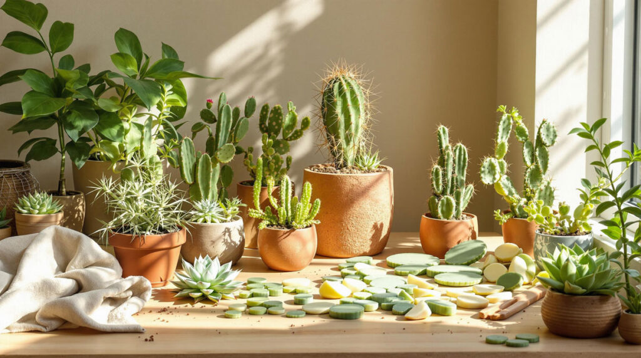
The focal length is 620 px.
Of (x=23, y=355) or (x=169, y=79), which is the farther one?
(x=169, y=79)

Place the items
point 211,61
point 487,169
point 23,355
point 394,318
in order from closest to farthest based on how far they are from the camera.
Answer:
point 23,355 → point 394,318 → point 487,169 → point 211,61

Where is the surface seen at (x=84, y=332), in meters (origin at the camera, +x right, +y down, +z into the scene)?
(-0.53, 0.34, 1.39)

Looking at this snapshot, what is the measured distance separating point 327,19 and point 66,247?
130 centimetres

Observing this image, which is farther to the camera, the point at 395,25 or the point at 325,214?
the point at 395,25

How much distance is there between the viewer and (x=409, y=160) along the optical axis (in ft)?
8.12

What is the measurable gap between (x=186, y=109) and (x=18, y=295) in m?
1.14

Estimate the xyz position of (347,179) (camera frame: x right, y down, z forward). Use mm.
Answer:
(89, 1, 2020)

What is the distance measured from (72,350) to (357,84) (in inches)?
47.5

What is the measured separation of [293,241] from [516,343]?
0.78 m

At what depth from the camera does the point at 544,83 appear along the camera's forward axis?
208 centimetres

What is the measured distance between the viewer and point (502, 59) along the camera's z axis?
2383mm

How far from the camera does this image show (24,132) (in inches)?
93.9

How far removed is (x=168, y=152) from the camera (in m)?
2.14

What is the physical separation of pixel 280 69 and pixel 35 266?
1.22m

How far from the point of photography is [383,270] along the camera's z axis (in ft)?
6.15

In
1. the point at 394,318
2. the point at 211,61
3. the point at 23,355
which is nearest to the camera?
the point at 23,355

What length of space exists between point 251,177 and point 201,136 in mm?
268

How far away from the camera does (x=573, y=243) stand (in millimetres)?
1705

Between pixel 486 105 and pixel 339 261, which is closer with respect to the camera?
pixel 339 261

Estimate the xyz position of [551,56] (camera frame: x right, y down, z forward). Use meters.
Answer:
(0.77, -0.41, 2.06)

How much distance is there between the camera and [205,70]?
2.40 metres

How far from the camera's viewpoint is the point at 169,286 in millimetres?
1758
